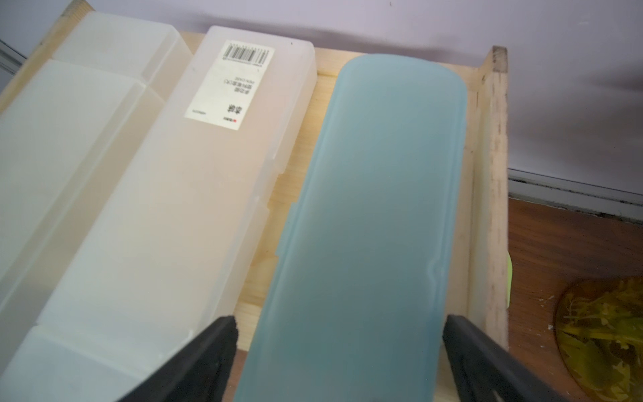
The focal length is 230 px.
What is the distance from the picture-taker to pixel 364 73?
5.68 inches

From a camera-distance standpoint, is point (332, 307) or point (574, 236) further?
point (574, 236)

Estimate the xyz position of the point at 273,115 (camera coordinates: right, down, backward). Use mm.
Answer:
(-35, -49, -136)

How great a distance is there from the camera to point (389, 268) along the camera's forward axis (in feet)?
0.346

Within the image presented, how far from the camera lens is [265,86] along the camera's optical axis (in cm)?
14.2

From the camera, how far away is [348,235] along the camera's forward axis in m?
0.111

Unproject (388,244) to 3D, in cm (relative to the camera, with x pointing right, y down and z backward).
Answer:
(2.8, 1.9, -10.9)

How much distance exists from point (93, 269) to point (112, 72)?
11.8 centimetres

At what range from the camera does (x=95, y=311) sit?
10.4 cm

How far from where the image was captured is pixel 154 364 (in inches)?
3.74

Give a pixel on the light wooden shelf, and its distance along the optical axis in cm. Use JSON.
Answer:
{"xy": [489, 181], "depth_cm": 11.9}

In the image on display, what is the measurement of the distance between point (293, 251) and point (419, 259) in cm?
6.0

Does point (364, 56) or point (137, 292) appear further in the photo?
point (364, 56)

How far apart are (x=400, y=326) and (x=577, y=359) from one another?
0.341 metres

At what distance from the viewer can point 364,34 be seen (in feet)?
0.705

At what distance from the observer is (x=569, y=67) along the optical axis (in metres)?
0.198

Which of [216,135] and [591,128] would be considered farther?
[591,128]

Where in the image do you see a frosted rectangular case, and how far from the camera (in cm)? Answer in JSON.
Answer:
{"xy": [195, 181], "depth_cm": 12.3}

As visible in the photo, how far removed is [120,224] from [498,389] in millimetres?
171
